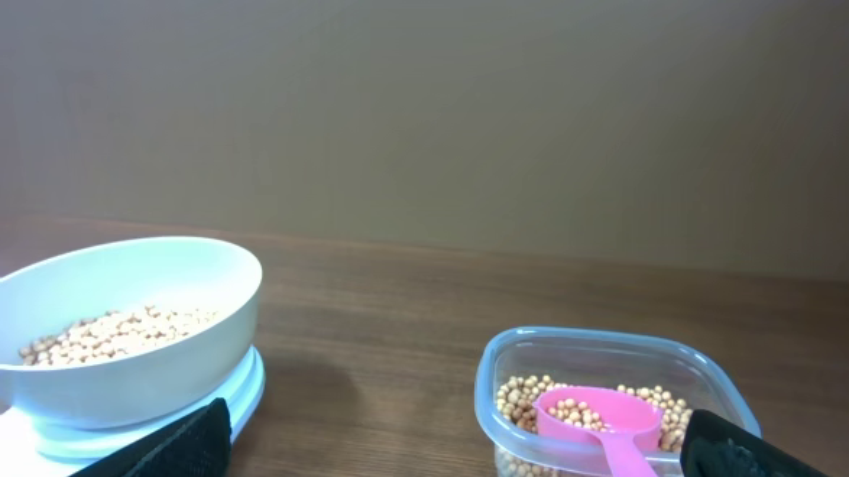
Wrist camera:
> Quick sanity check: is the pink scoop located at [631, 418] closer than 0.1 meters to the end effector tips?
no
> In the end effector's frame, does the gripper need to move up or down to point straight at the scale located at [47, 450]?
down
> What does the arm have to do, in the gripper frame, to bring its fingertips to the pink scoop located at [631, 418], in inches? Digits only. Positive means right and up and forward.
(4, -6, 6)
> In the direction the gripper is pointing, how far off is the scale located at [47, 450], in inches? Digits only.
5
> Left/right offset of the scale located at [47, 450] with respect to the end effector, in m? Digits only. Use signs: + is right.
-0.24
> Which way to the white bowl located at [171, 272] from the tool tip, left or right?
left
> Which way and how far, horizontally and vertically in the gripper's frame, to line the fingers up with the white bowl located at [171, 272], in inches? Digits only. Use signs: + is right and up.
(-9, -4)
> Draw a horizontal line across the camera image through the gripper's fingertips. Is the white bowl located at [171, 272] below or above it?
above
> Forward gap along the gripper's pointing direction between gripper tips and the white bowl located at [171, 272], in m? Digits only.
0.26
